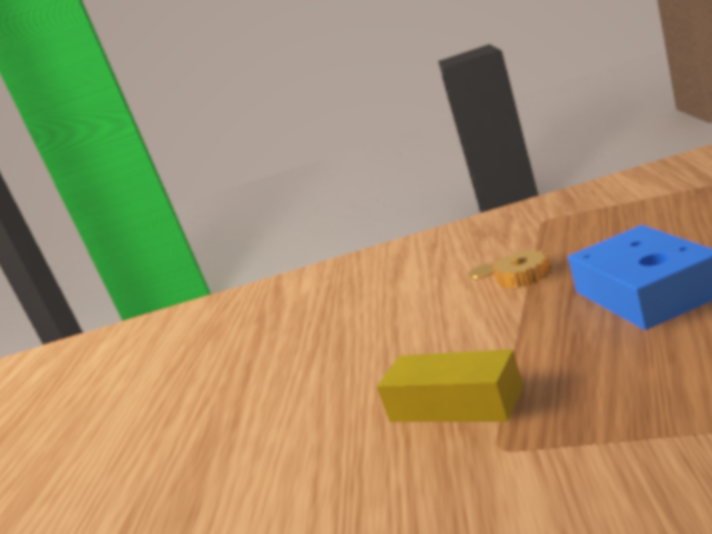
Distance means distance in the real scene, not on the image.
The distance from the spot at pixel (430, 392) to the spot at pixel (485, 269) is 200 mm.
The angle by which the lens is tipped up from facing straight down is 71 degrees.
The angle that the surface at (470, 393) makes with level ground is 90 degrees.
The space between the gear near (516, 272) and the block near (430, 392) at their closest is 126 mm.
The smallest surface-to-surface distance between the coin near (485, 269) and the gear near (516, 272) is 8 mm.
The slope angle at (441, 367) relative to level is 0 degrees.
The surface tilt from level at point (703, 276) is 90 degrees.
